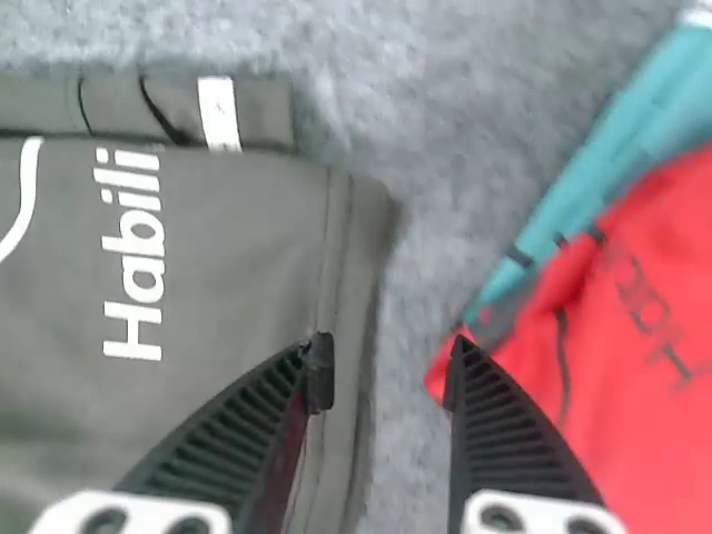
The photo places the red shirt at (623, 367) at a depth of 157 mm.
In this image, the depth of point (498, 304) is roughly 169 mm.
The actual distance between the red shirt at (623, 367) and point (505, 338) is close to 36 mm.
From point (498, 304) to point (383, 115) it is 74 mm.
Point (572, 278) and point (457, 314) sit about 41 mm from each other.
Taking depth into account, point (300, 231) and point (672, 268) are 118 mm apart.
